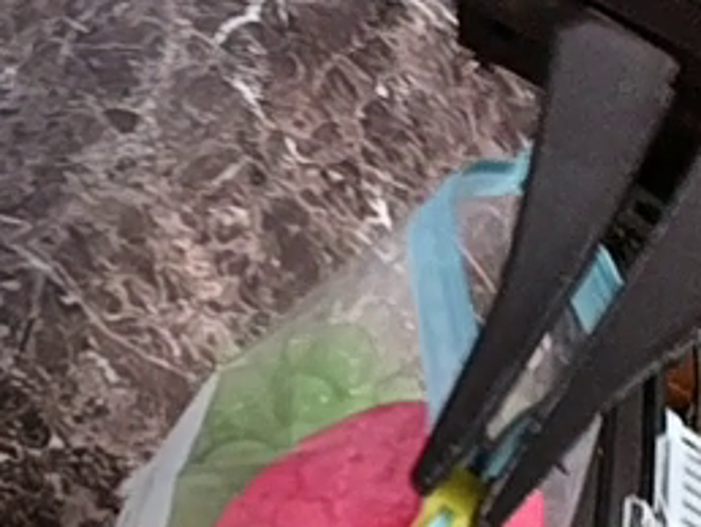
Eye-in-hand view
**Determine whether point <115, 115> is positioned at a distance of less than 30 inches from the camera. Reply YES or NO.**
YES.

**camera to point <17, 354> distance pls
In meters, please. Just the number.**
0.317

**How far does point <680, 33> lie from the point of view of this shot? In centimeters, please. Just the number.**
13.7

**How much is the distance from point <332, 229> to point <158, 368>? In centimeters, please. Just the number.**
12.7

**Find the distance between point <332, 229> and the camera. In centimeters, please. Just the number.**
44.1

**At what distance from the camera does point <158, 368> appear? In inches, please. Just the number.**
13.6

